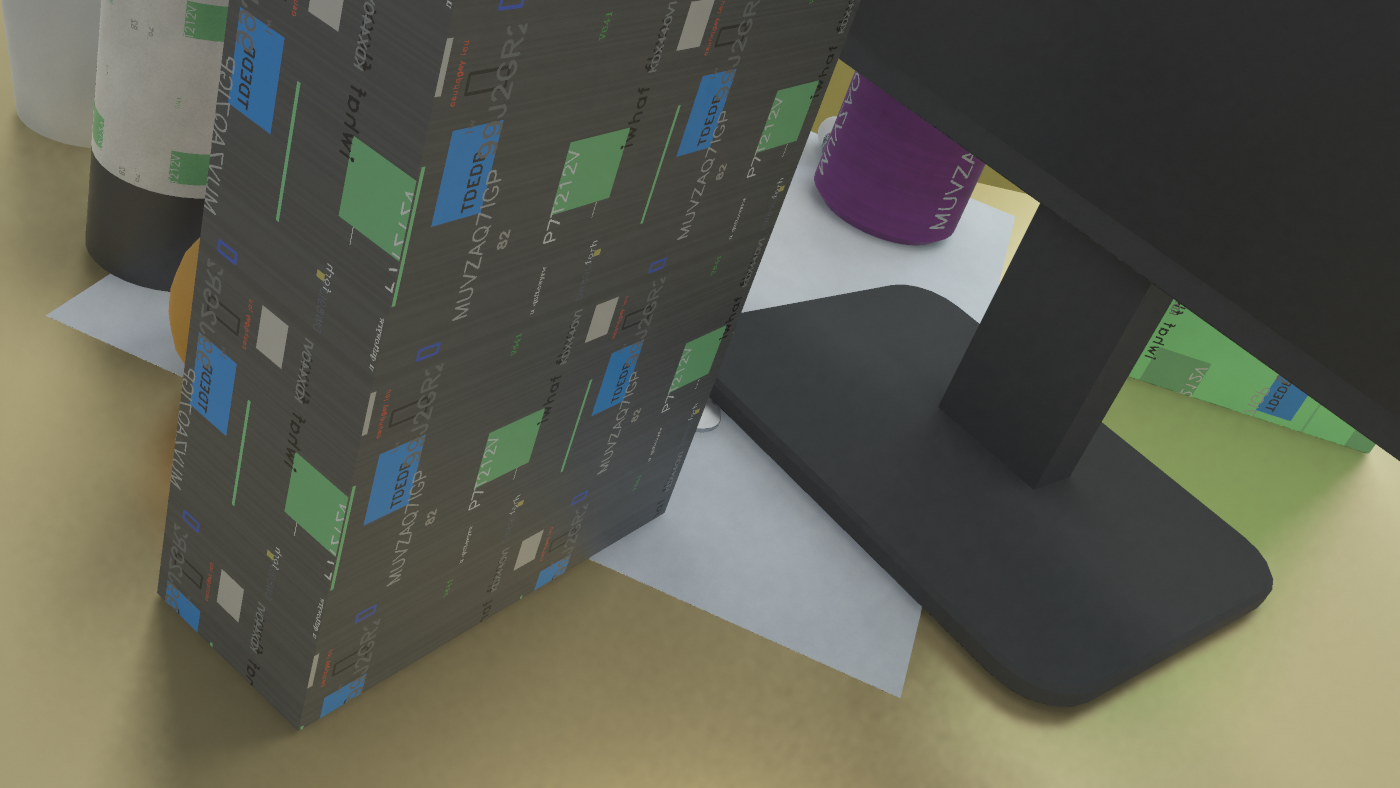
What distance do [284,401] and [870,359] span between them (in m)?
0.322

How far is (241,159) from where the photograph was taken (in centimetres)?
31.2

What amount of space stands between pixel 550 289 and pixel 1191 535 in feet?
1.097

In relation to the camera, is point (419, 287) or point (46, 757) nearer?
point (419, 287)

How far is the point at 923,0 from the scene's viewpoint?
546 mm

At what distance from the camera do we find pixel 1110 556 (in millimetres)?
538

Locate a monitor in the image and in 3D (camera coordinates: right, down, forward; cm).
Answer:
(1137,205), at (15.3, -6.6, 49.3)

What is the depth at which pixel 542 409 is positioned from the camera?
1.239 ft

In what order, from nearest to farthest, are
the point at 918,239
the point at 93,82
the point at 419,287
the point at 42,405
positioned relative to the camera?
the point at 419,287 → the point at 42,405 → the point at 93,82 → the point at 918,239

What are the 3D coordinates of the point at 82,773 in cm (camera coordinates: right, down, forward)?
(-15.1, 9.3, 34.5)

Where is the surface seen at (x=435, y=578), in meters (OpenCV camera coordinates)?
(-0.072, 0.050, 0.385)

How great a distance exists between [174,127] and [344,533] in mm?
205

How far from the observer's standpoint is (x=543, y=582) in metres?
0.444

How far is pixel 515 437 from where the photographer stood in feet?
1.229

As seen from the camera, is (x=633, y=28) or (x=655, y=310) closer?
(x=633, y=28)

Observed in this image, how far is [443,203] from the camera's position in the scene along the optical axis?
292 millimetres

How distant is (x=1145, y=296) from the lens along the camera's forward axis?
0.509 metres

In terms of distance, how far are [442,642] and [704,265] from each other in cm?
13.4
